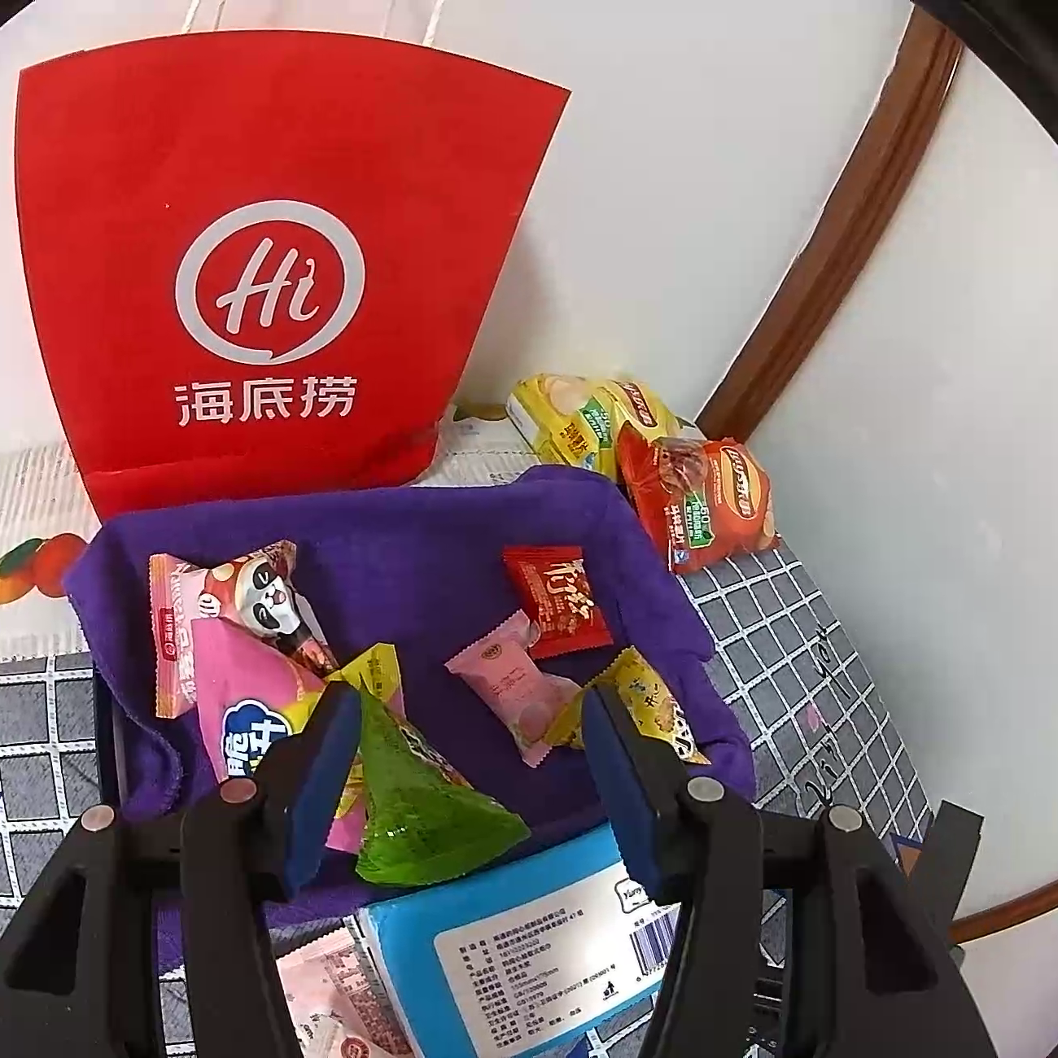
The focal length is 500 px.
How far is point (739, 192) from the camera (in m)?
0.330
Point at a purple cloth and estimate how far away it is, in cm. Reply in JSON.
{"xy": [404, 567], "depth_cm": 29.6}
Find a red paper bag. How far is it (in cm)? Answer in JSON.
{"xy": [268, 229], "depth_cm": 15.5}
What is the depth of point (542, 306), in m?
0.390
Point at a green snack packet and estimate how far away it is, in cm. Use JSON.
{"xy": [431, 828], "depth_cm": 15.9}
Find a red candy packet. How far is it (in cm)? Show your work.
Pixel: (549, 578)
Opposite edges: (522, 606), (589, 588)
Size in the image = √((589 − 522)² + (606 − 588)²) = 69 px
Actual size ≈ 4.4 cm
Distance = focal length × actual size / size in the image = 500 × 4.4 / 69 = 31.9 cm
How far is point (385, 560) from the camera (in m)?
0.292
